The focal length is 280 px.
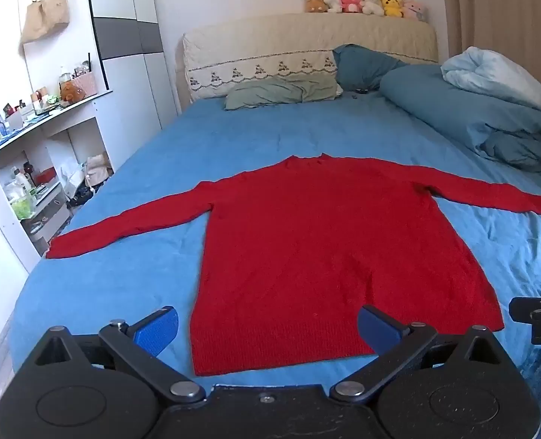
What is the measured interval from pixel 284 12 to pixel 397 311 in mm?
1884

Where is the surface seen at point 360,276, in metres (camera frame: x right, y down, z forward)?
(0.124, 0.077, 0.360)

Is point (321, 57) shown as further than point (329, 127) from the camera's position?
Yes

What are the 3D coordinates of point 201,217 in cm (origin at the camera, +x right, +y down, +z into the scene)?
(-13.6, -0.5, 53.6)

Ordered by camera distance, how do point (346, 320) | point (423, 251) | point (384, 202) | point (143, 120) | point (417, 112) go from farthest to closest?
point (143, 120) → point (417, 112) → point (384, 202) → point (423, 251) → point (346, 320)

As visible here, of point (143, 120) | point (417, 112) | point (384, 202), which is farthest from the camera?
point (143, 120)

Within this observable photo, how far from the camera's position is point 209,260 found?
1.394ft

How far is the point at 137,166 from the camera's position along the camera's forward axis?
847 millimetres

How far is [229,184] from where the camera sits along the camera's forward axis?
2.096 ft

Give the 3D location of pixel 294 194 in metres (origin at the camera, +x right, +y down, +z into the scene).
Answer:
(0.048, -0.051, 0.562)

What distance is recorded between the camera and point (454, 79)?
2.478ft

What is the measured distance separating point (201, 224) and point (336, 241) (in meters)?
0.254

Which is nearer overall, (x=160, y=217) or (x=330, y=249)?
(x=330, y=249)

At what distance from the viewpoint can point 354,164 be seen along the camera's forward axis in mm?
657

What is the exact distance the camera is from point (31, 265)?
88.4 cm

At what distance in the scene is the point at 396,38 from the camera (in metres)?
1.401

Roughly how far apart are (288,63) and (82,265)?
1.640 metres

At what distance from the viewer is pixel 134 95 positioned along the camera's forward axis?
127.7 centimetres

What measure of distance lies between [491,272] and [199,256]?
474 millimetres

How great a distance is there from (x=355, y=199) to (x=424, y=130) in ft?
1.858

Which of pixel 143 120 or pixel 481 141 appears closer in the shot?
pixel 481 141

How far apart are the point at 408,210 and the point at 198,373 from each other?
439 mm

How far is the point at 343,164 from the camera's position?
0.661 m
